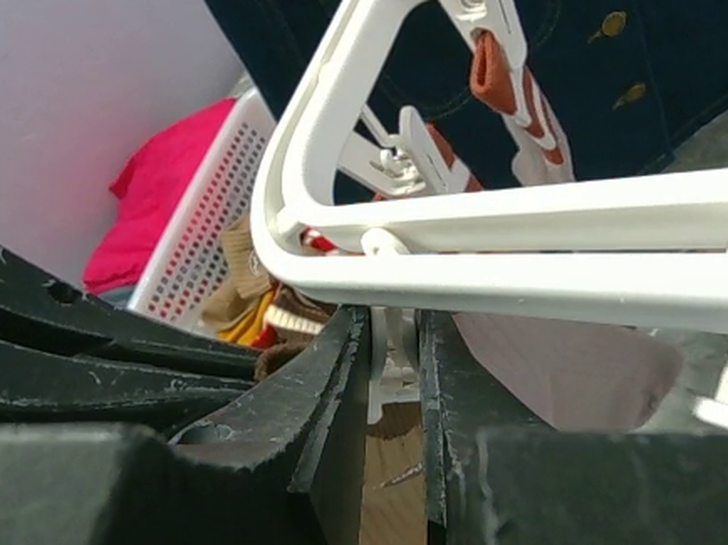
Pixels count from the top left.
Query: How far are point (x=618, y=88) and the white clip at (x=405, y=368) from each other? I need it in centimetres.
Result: Approx. 40.6 cm
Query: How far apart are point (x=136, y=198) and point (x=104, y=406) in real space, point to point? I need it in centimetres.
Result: Approx. 78.0 cm
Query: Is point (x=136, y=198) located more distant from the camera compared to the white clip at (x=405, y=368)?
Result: Yep
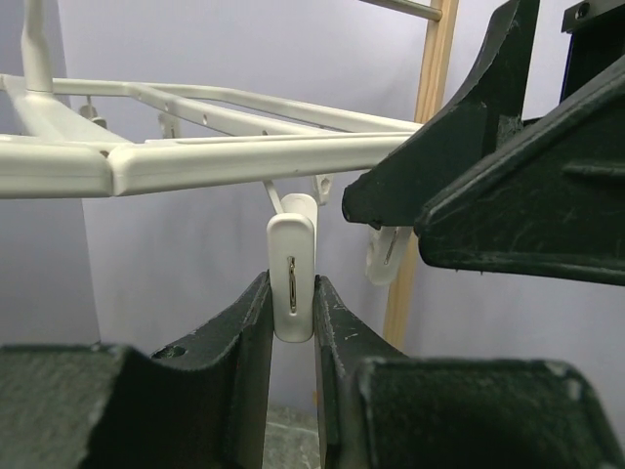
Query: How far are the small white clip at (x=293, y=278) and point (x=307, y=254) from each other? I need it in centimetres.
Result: Approx. 1.0 cm
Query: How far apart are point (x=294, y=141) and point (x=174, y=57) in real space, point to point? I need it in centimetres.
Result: Approx. 49.6 cm
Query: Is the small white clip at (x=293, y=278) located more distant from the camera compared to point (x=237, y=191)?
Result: Nope
